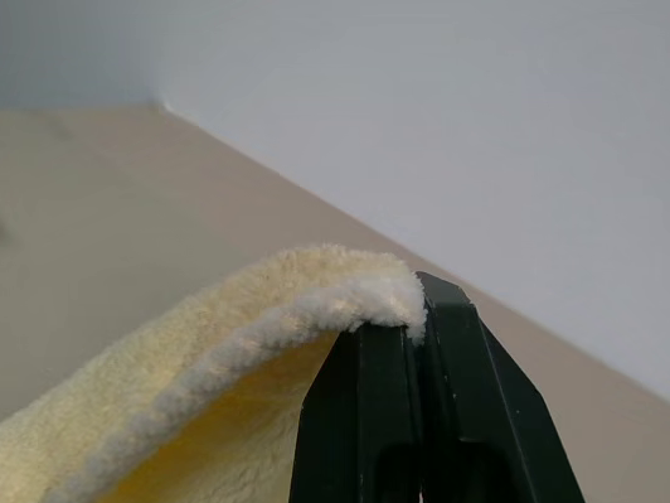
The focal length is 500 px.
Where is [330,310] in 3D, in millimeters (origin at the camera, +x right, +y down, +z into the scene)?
(-1, 9, 71)

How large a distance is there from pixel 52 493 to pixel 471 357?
74 mm

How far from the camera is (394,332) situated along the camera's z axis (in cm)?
7.2

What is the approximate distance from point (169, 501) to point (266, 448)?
0.02 metres

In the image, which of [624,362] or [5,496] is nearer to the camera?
[5,496]

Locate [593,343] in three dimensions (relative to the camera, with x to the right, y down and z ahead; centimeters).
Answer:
(27.5, 9.8, 51.2)

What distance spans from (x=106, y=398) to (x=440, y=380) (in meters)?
0.06

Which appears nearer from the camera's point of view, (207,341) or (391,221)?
(207,341)

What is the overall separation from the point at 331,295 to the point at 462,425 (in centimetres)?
2.5

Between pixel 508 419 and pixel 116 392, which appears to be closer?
pixel 508 419

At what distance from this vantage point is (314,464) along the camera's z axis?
6.0 cm

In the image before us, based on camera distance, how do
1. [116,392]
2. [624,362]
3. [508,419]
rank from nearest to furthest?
[508,419] → [116,392] → [624,362]

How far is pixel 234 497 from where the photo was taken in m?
0.09

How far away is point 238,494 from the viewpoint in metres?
0.09

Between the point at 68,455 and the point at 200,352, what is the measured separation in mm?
38

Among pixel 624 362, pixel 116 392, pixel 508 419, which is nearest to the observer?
pixel 508 419

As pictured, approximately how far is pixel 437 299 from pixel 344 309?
0.02 meters

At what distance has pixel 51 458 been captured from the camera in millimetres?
93

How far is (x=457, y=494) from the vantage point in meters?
0.06

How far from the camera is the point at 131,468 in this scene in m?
0.08

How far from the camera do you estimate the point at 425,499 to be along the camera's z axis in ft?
0.23

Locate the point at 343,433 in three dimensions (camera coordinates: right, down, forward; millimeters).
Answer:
(1, 23, 62)

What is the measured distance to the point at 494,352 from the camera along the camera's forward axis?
0.07m
